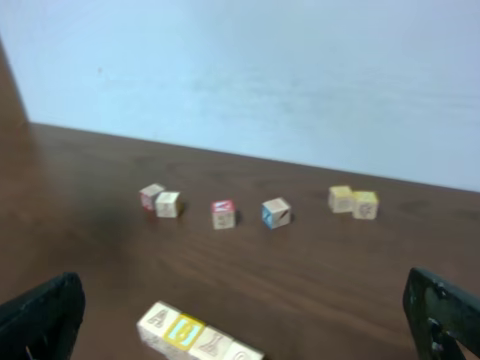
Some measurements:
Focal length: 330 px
By how much should the gripper move forward to bring its tips level with the end whitish-topped wooden letter cube at (365, 211)?
Answer: 13.3in
Robot self-check: advance 30in in gripper direction; still short of the block at (276, 209)?
Answer: No
Am I to the right of the end whitish-topped wooden letter cube at (365, 211), meaning I should slide left?
Answer: No
Is the block at (276, 209) on the left or right of the gripper as seen in the photo?
Answer: Right
